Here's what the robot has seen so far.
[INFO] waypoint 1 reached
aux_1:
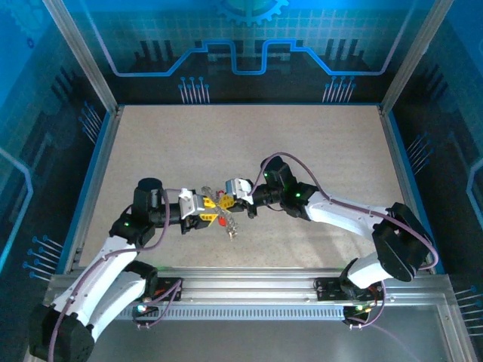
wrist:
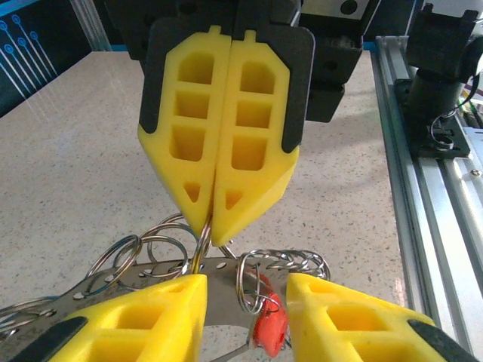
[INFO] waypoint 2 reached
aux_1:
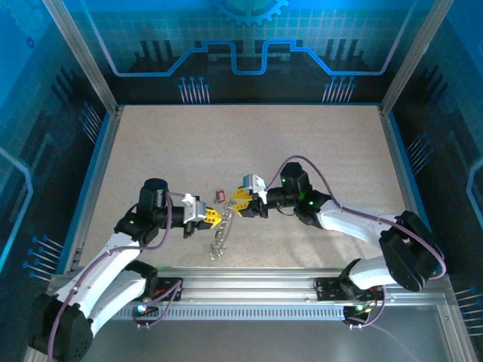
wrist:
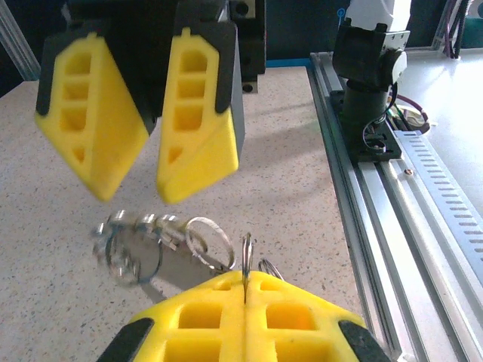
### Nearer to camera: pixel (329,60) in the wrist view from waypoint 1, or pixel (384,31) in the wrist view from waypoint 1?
pixel (329,60) in the wrist view from waypoint 1

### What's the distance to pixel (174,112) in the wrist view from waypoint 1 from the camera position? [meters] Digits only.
0.090

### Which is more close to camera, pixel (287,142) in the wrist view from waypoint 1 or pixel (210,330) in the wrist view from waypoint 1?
pixel (287,142) in the wrist view from waypoint 1

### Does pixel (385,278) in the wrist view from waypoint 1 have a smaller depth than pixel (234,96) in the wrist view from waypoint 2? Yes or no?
No.

